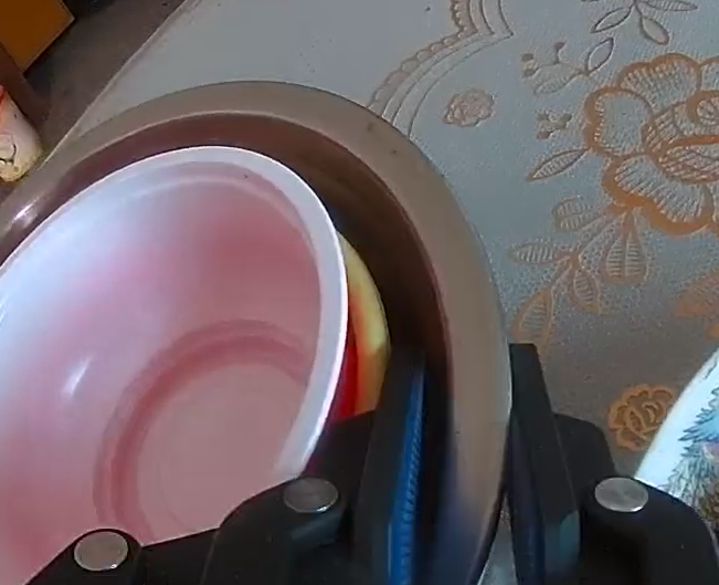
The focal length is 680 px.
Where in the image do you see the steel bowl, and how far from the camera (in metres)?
(467, 250), 0.115 metres

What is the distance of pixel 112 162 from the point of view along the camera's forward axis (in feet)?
0.565

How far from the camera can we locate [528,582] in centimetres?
7.4

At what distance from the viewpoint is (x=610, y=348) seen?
0.184 metres

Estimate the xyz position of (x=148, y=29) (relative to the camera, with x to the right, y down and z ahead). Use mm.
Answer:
(-801, -927, 2281)

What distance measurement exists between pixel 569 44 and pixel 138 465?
0.225m

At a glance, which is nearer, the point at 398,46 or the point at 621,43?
the point at 621,43

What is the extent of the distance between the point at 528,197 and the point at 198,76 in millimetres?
215

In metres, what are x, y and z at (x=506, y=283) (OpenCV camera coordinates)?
(0.046, -0.002, 0.209)

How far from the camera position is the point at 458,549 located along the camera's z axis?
0.095m

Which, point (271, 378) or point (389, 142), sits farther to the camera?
point (271, 378)

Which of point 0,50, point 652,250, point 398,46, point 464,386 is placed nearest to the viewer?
point 464,386

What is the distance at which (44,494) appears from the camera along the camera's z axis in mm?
156

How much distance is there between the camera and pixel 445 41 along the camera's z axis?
11.38 inches

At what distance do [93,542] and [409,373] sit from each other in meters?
0.055

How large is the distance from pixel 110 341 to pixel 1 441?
0.134ft

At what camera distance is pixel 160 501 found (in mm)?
160

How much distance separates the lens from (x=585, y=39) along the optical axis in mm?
255
